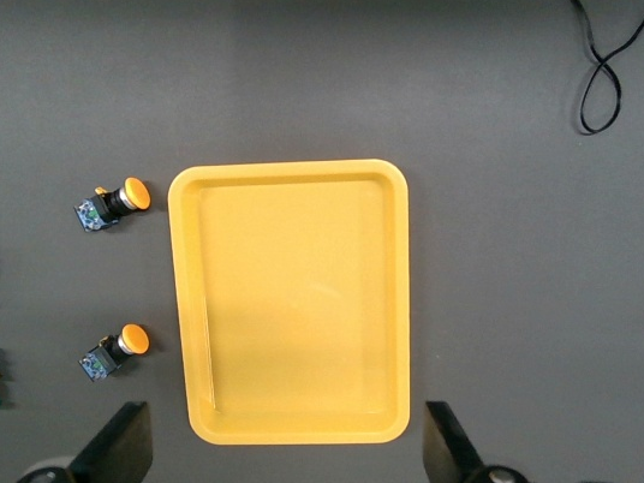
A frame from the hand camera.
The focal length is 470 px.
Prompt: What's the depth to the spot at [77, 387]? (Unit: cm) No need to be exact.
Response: about 58 cm

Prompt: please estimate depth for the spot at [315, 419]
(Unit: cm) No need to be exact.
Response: about 56 cm

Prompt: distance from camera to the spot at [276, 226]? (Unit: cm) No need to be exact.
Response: about 54 cm

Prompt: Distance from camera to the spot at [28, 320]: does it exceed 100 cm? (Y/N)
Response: N

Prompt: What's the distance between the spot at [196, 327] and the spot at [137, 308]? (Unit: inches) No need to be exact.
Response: about 3 in

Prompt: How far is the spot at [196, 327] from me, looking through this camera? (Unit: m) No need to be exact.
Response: about 0.54 m

